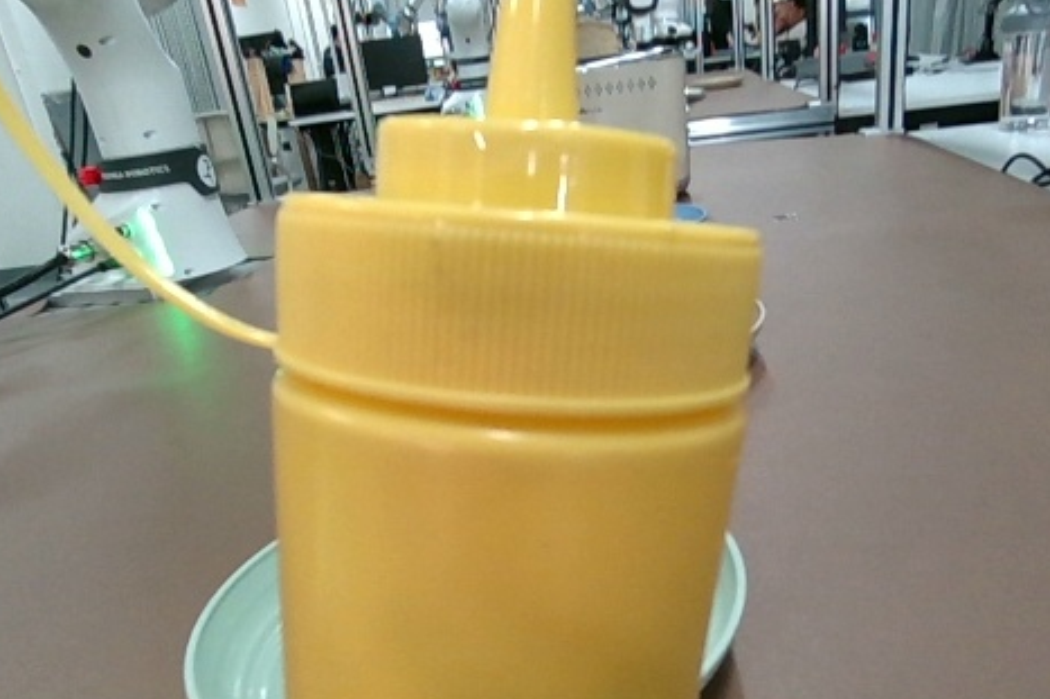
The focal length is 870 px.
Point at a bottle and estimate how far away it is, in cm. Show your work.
Location: (511, 576)
Edge pixels: (275, 463), (738, 463)
Apparent size = 738 − 275 = 463 px
Real size ≈ 5.5 cm
Depth = focal length × real size / apparent size = 870 × 5.5 / 463 = 10.3 cm
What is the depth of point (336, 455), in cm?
9.6
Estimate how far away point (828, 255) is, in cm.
78.5
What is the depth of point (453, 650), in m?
0.101
